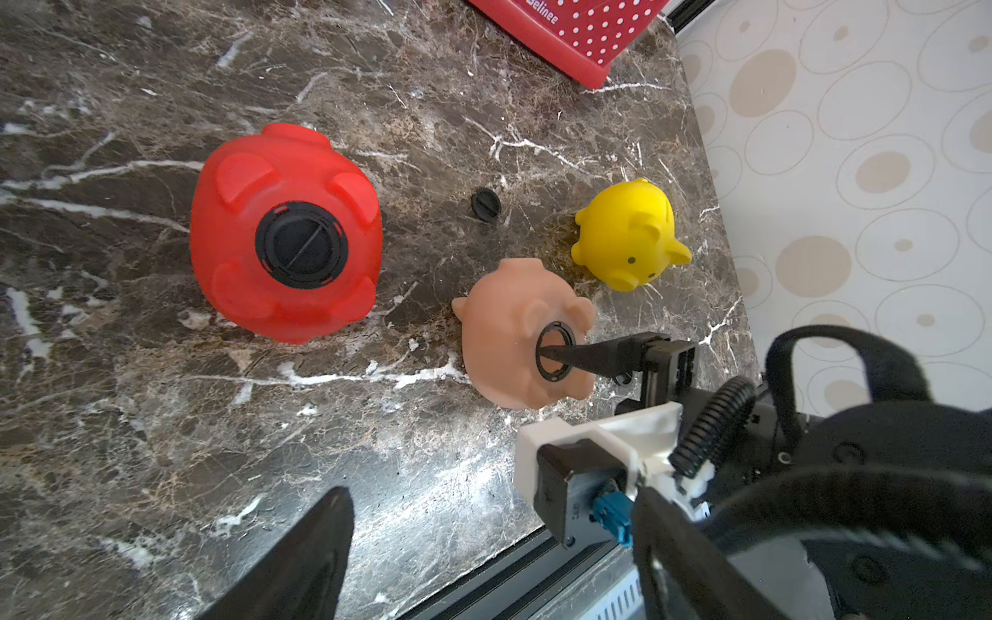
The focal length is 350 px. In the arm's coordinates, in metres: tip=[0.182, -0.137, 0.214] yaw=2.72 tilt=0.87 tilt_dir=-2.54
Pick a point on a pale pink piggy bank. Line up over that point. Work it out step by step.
Pale pink piggy bank: pixel (521, 308)
Where the gripper would land: (349, 439)
Error right in the picture ≈ 0.093 m
Error up in the picture ≈ 0.088 m
Picture right, in the arm's axes = (cos(yaw), sin(yaw)) = (cos(2.72), sin(2.72)) = (-0.912, 0.409)
Picture up, in the arm's axes = (-sin(yaw), cos(yaw)) = (-0.409, -0.912)
Move = error right × picture right + error up × picture up = 0.093 × (-0.912, 0.409) + 0.088 × (-0.409, -0.912) = (-0.121, -0.042) m
New position = tip + move = (0.182, -0.137) + (-0.121, -0.042) = (0.061, -0.179) m
Distance to move = √((-0.121)² + (-0.042)²) = 0.128 m
Lined up to begin with (within 0.02 m)? 0.128 ≥ 0.02, so no
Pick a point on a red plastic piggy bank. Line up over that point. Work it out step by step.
Red plastic piggy bank: pixel (287, 218)
Where the gripper would land: (349, 439)
Error right in the picture ≈ -0.058 m
Error up in the picture ≈ 0.114 m
Picture right, in the arm's axes = (cos(yaw), sin(yaw)) = (cos(2.72), sin(2.72)) = (-0.912, 0.409)
Picture up, in the arm's axes = (-sin(yaw), cos(yaw)) = (-0.409, -0.912)
Move = error right × picture right + error up × picture up = -0.058 × (-0.912, 0.409) + 0.114 × (-0.409, -0.912) = (0.006, -0.128) m
New position = tip + move = (0.182, -0.137) + (0.006, -0.128) = (0.188, -0.265) m
Distance to move = √(0.006² + (-0.128)²) = 0.128 m
Lined up to begin with (within 0.02 m)? 0.128 ≥ 0.02, so no
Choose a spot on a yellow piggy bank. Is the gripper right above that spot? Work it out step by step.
Yellow piggy bank: pixel (628, 246)
Where the gripper would land: (349, 439)
Error right in the picture ≈ 0.248 m
Error up in the picture ≈ 0.174 m
Picture right, in the arm's axes = (cos(yaw), sin(yaw)) = (cos(2.72), sin(2.72)) = (-0.912, 0.409)
Picture up, in the arm's axes = (-sin(yaw), cos(yaw)) = (-0.409, -0.912)
Move = error right × picture right + error up × picture up = 0.248 × (-0.912, 0.409) + 0.174 × (-0.409, -0.912) = (-0.297, -0.057) m
New position = tip + move = (0.182, -0.137) + (-0.297, -0.057) = (-0.115, -0.194) m
Distance to move = √((-0.297)² + (-0.057)²) = 0.302 m
Lined up (within 0.02 m)? 0.302 ≥ 0.02, so no
